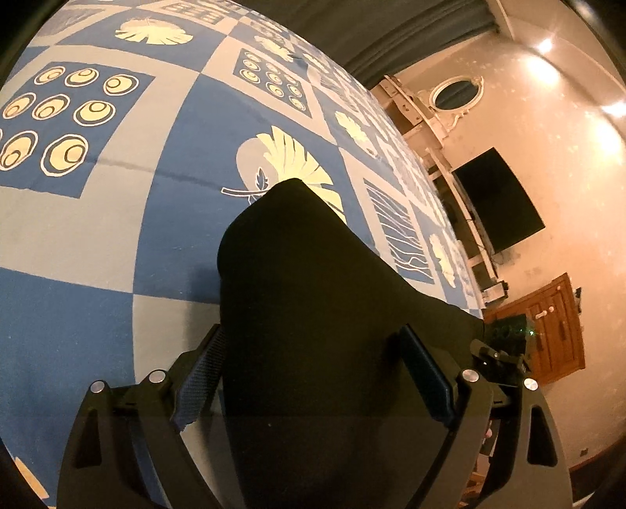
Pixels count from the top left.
Question: Find the blue patterned bed cover and give the pixel.
Answer: x=117, y=235

Question: What distance separates point x=174, y=253 from the camera?
Answer: 11.5 centimeters

